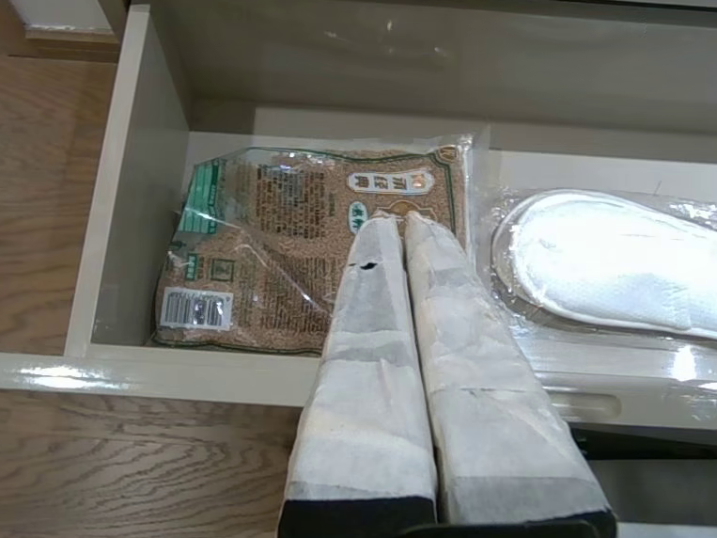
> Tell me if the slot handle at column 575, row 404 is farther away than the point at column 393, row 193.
no
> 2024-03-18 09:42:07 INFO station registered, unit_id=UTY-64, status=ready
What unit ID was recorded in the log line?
The recorded unit ID is UTY-64.
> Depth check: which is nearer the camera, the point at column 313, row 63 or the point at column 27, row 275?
point at column 313, row 63
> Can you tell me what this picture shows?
A gripper with two pale, wrapped fingers reaches over an open drawer holding a clear printed bag of brown grains and a white slipper-shaped item in plastic.
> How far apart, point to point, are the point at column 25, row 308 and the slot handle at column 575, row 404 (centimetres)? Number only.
81.6
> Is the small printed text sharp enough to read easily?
No, it's too blurry.
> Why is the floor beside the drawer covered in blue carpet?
It isn't; the floor is brown wood-look.
